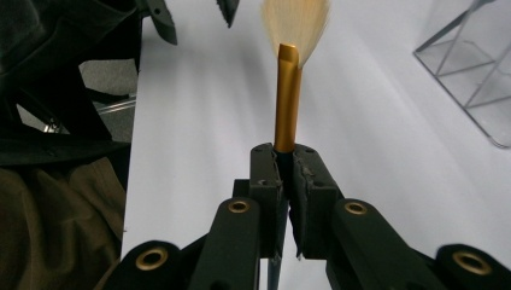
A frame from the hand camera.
Input: What is the maximum extent of the gold ferrule?
Output: 0.037 metres
